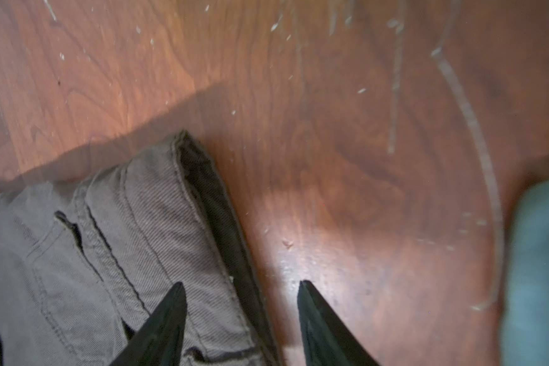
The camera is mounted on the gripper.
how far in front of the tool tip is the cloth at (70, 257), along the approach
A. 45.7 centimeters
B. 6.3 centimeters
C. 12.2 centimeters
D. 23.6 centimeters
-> B
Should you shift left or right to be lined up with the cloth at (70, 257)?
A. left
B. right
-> A
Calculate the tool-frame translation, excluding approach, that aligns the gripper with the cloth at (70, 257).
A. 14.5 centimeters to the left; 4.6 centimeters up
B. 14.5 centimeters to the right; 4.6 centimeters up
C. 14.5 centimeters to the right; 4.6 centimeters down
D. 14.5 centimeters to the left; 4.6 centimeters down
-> D
